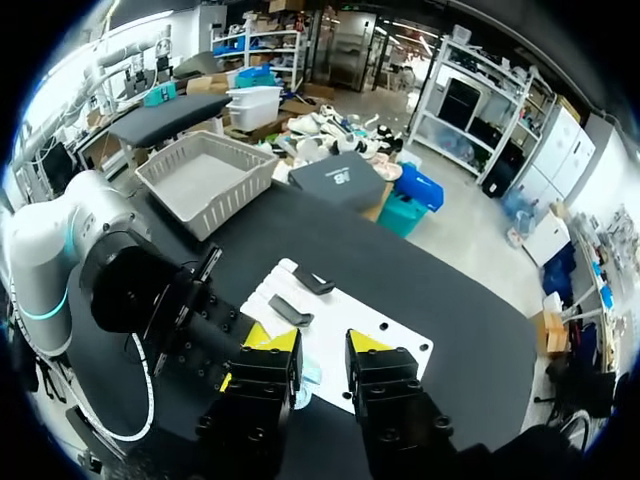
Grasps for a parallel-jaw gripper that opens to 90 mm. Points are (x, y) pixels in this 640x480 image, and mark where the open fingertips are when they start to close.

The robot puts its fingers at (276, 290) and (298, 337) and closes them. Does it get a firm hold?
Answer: Yes

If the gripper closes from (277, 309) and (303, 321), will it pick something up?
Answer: No

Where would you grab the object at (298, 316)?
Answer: [[281, 326], [298, 304]]

